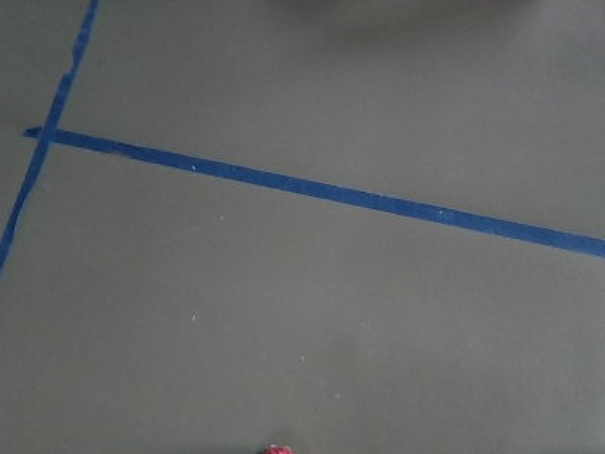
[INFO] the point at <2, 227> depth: 18.9 inches
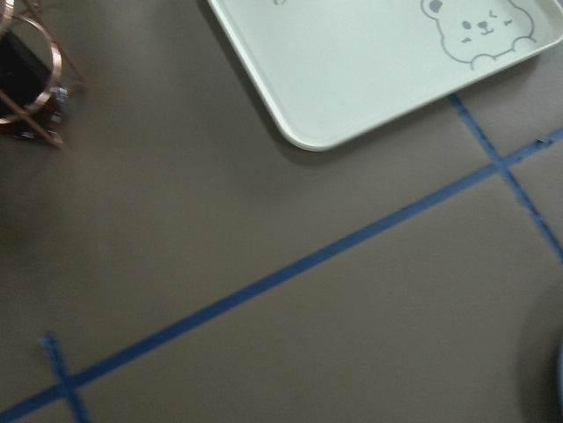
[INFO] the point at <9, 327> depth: 11.7 inches
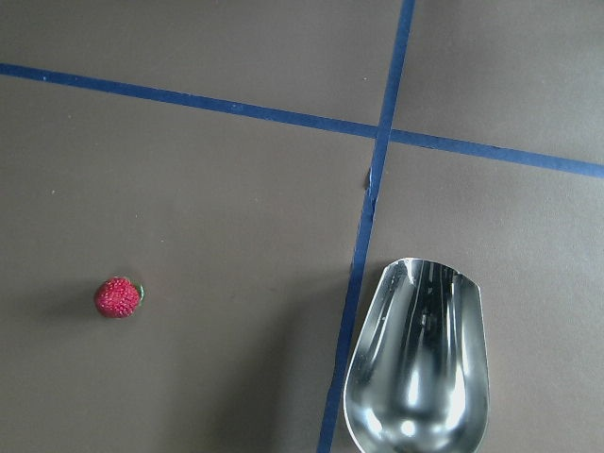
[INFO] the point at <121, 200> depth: 14.1 inches
